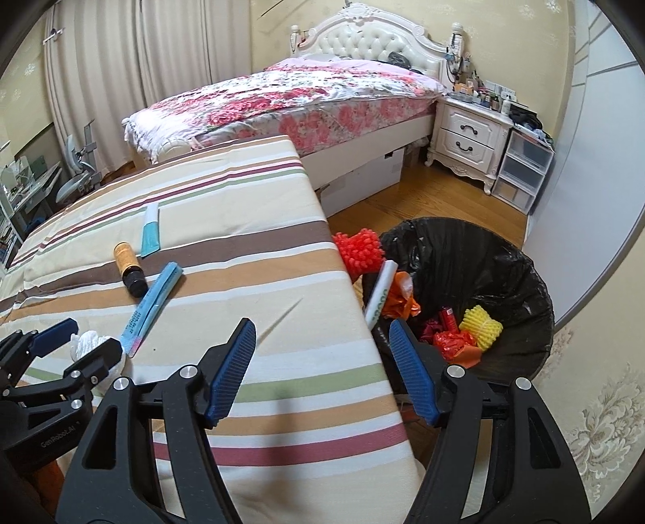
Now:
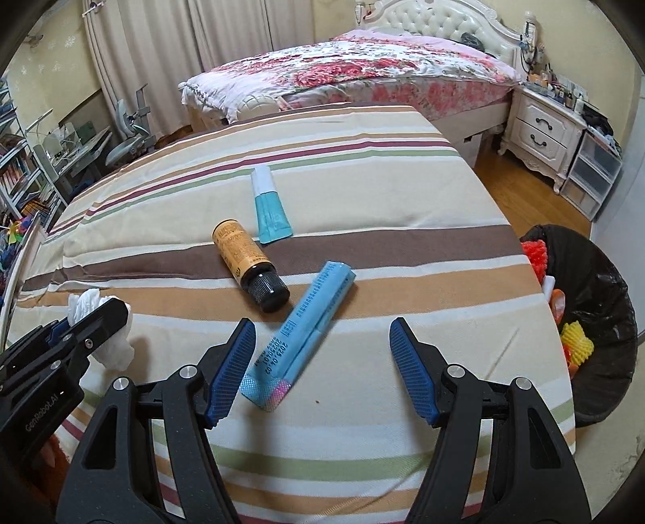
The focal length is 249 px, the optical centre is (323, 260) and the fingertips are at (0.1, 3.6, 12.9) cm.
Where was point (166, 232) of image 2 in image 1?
[92, 256]
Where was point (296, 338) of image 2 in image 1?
[144, 309]
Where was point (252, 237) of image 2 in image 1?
[136, 253]
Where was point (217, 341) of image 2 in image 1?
[111, 319]
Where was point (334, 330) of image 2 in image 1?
[168, 305]
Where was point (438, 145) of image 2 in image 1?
[285, 167]
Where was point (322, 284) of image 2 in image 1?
[161, 276]
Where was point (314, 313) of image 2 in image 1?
[154, 294]
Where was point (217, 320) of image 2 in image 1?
[112, 306]
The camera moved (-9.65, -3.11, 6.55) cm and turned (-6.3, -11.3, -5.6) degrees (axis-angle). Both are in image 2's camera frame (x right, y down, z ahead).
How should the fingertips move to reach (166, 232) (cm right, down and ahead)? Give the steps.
In image 1: (92, 256)
Lens distortion: too large to triangulate
Depth ≈ 19.5 cm
Right of the camera ≈ -14.5 cm
Down from the camera ≈ -2.6 cm
From the fingertips = (right, down, depth) - fingertips = (-14.5, -2.6, 19.5) - (0.1, 3.6, 12.9) = (-14.6, -6.2, 6.6) cm
Between the fingers? no
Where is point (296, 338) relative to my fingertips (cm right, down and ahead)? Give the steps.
In image 1: (144, 309)
Lens distortion: too large to triangulate
Depth ≈ 11.9 cm
Right of the camera ≈ -1.3 cm
Down from the camera ≈ 3.9 cm
From the fingertips = (right, down, depth) - fingertips = (-1.3, 3.9, 11.9) - (0.1, 3.6, 12.9) = (-1.4, 0.3, -1.0) cm
Between the fingers? yes
